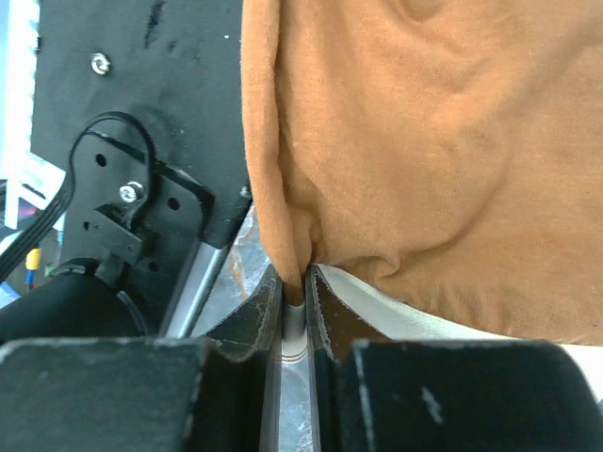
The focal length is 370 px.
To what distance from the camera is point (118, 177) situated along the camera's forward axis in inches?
6.82

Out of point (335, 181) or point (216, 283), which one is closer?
point (335, 181)

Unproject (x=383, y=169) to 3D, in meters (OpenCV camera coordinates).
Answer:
(0.028, -0.019, 0.121)

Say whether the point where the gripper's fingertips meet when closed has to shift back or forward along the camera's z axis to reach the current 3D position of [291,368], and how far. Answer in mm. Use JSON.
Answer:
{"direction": "forward", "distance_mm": 51}

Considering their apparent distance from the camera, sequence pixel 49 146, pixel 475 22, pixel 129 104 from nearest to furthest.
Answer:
pixel 475 22, pixel 129 104, pixel 49 146

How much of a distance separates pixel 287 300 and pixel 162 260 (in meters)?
0.087

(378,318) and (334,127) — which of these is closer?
(334,127)

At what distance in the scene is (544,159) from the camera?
0.378ft

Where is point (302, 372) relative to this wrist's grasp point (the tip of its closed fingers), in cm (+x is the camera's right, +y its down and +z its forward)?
(0.4, 5.8, 4.9)

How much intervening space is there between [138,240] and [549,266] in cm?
17.5

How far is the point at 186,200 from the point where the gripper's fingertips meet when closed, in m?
0.062

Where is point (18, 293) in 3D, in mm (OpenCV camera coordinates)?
(-190, 45, 246)

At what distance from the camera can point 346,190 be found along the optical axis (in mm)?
119

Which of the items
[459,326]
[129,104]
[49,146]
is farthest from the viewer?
[49,146]

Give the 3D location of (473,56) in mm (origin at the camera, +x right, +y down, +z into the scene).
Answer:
(53, -51, 110)

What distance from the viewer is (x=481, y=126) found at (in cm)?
11.2

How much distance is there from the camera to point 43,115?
0.175 m

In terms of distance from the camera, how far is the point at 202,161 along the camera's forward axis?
0.538 feet

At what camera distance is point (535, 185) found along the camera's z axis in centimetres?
11.9

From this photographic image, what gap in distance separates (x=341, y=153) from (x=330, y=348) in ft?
0.214

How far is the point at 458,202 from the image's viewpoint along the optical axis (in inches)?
4.77

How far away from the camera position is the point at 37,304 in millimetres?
167

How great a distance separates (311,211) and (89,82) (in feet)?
0.383

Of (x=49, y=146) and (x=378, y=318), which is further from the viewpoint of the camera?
(x=49, y=146)

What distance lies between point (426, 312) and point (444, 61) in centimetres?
8.6

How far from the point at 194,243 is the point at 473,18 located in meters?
0.142

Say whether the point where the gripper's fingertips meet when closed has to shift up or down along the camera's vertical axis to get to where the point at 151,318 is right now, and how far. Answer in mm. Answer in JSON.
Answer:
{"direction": "down", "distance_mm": 29}
